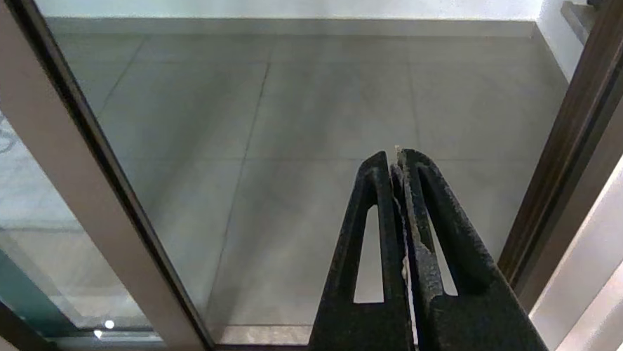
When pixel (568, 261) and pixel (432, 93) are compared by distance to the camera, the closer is pixel (568, 261).
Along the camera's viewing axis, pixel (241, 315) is 1.11 m out.
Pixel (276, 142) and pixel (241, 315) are 0.58 m apart.
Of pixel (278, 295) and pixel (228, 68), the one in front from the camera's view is pixel (278, 295).
